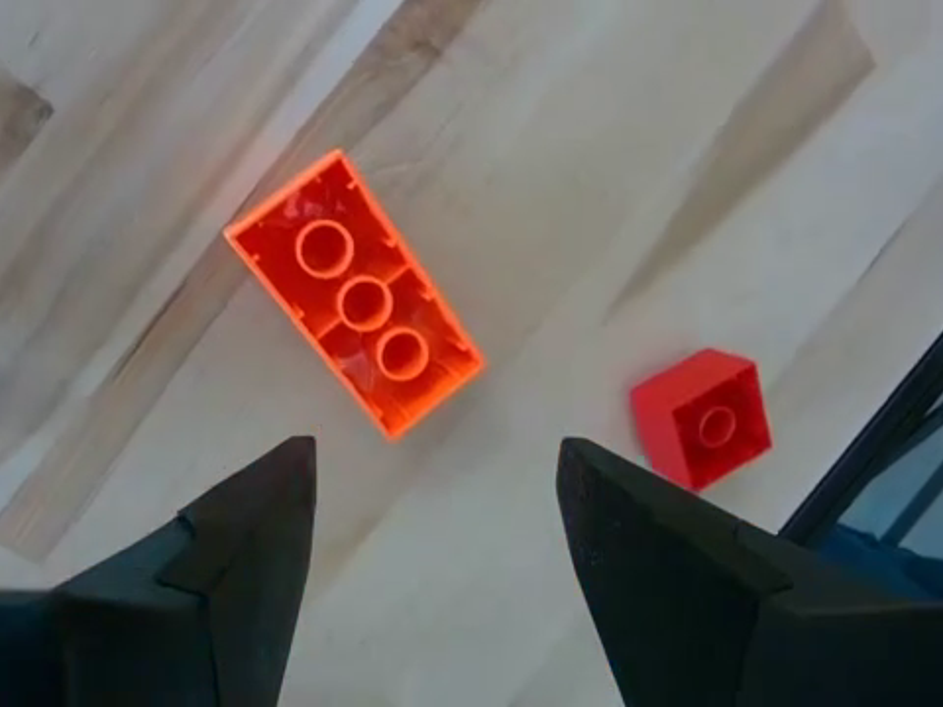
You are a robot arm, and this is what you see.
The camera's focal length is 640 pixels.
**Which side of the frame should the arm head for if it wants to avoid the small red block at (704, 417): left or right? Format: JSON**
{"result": "left"}

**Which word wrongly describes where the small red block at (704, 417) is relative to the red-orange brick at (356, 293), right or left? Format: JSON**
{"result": "left"}

